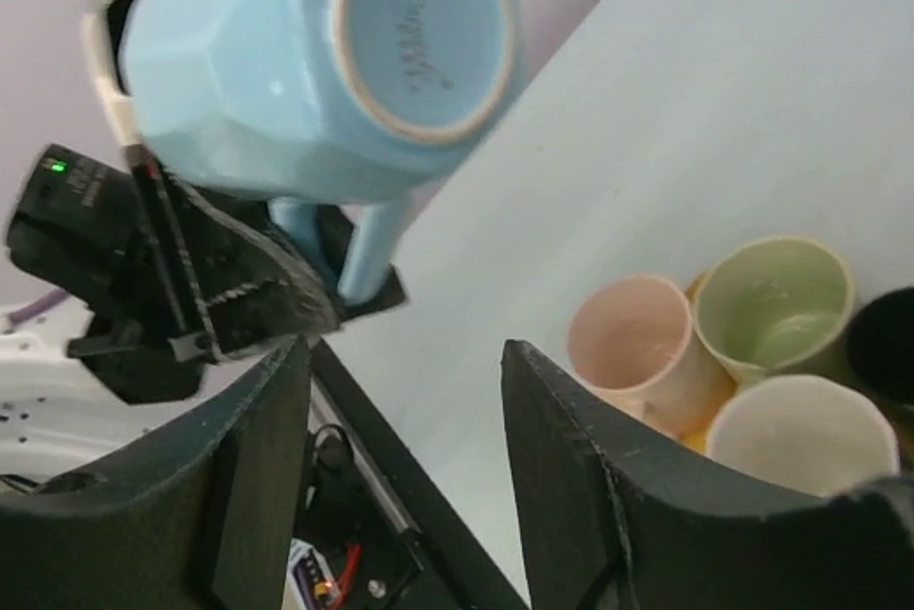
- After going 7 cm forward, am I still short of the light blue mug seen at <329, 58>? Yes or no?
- no
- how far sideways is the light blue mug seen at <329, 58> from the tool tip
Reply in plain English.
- 1.5 cm to the left.
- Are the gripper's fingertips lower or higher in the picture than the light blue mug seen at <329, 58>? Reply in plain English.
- In the picture, the gripper's fingertips appear lower than the light blue mug seen at <329, 58>.
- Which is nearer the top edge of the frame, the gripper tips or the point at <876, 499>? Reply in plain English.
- The gripper tips are nearer the top of the frame than the point at <876, 499>.
